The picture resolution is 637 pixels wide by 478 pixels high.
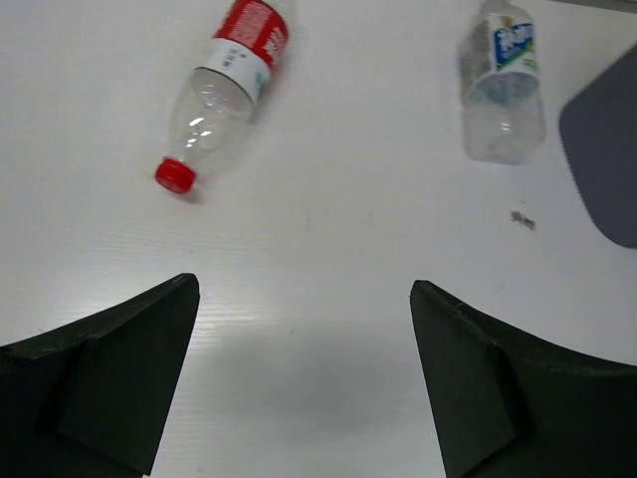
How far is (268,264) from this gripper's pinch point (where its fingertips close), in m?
0.214

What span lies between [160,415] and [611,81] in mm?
494

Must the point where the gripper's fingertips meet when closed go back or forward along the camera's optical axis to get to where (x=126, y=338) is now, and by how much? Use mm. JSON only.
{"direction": "back", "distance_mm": 53}

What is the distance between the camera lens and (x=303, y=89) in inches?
16.22

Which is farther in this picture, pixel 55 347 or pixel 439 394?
pixel 439 394

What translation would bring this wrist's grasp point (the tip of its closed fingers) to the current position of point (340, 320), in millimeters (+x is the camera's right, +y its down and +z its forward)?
(27, 54, 210)

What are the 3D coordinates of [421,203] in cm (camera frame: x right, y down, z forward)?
(10.6, -4.0, 40.4)

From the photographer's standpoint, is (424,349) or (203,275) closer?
(424,349)

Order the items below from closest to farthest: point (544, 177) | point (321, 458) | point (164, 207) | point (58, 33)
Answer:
point (321, 458), point (164, 207), point (58, 33), point (544, 177)

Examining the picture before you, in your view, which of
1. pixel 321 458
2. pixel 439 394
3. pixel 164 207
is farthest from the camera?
pixel 164 207

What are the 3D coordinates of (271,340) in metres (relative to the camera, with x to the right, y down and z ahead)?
(-0.042, 0.085, 0.344)

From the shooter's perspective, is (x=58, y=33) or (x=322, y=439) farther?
(x=58, y=33)

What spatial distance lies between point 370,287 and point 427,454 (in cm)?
15.6

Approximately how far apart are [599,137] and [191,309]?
45.3cm

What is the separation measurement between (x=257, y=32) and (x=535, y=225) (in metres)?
0.346

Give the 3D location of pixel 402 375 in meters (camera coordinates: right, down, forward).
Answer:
(0.077, 0.122, 0.357)

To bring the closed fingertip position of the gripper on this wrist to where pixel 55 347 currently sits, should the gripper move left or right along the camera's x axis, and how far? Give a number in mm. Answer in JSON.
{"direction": "left", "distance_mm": 47}

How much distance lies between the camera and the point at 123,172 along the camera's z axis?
35.6 cm

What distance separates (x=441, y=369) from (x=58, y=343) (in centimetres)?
9.7

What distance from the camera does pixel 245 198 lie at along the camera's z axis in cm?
37.1

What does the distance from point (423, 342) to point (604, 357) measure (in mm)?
381

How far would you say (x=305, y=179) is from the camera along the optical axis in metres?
0.387

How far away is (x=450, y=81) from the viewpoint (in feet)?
1.476

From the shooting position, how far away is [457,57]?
461 mm

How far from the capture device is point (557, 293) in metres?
0.407

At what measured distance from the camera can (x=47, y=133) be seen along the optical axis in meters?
0.352

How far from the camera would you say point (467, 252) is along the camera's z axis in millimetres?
400
